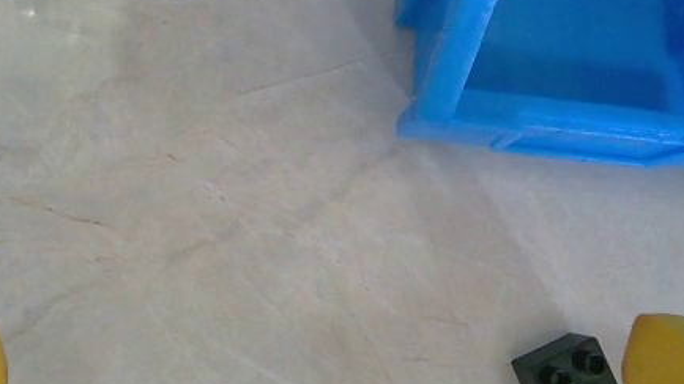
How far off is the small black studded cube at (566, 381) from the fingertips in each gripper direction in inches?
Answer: 4.0 to the right, then 5.1 down, then 4.2 forward
